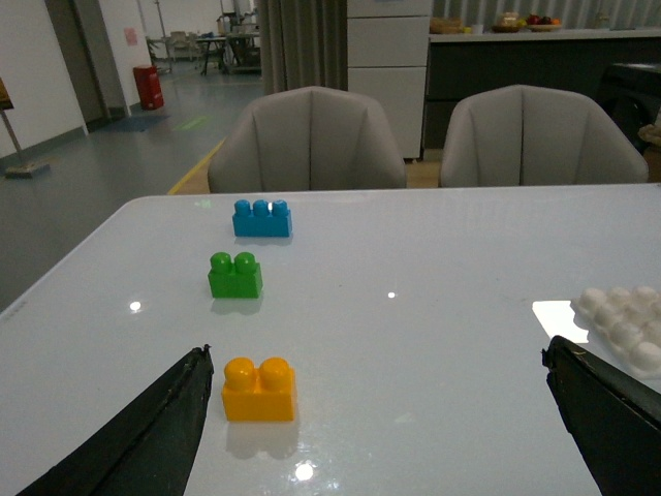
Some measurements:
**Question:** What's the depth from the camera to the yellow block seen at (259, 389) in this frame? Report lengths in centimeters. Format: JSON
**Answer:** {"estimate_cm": 36.5}

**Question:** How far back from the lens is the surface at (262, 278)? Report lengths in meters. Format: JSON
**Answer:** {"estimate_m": 0.591}

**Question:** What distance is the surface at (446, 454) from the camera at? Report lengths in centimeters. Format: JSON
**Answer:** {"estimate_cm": 34.7}

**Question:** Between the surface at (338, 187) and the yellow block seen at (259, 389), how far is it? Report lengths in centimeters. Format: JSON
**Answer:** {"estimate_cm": 74.1}

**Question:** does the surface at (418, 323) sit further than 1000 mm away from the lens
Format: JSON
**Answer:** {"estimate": false}

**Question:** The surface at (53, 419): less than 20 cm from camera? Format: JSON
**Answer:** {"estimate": false}

